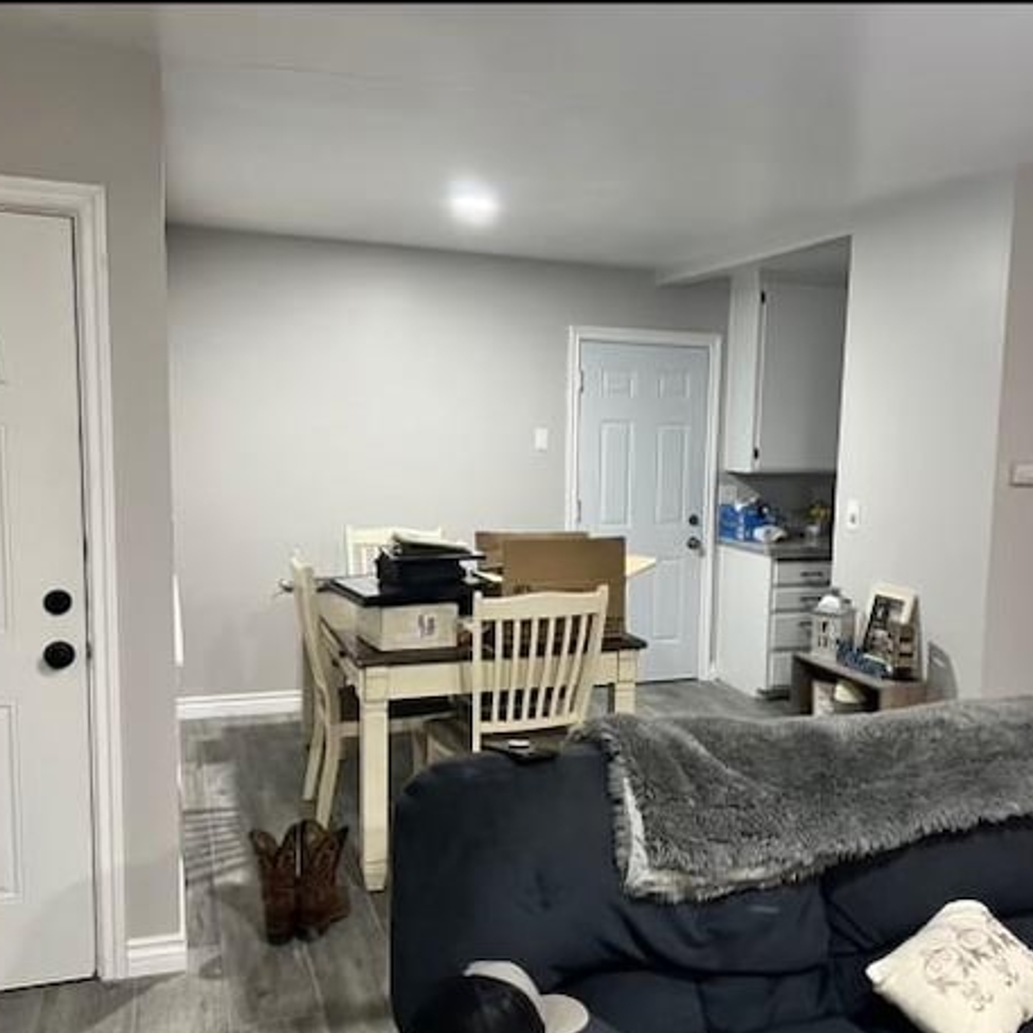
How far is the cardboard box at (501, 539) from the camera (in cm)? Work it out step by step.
Edge pixels: (473, 537), (589, 537)
Real size ≈ 39.8 cm
Apparent size = 589 - 473 = 116 px
Focal length ≈ 1040 px
Depth = focal length × real size / apparent size = 1040 × 39.8 / 116 = 356.8 cm
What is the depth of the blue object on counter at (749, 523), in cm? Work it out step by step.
Edge pixels: (717, 521), (774, 521)
Real size ≈ 32.0 cm
Apparent size = 774 - 717 = 57 px
Depth = focal length × real size / apparent size = 1040 × 32.0 / 57 = 583.9 cm
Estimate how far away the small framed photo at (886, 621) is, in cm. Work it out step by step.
Edge pixels: (887, 585), (887, 656)
Real size ≈ 26.4 cm
Apparent size = 656 - 585 = 71 px
Depth = focal length × real size / apparent size = 1040 × 26.4 / 71 = 386.7 cm
